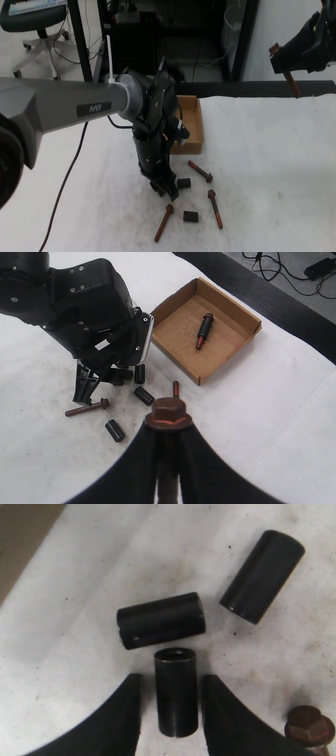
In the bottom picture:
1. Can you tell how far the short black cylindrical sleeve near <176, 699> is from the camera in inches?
4.2 in
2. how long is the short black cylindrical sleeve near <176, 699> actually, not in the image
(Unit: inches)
1.5 in
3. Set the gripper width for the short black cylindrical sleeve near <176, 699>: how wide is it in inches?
0.7 in
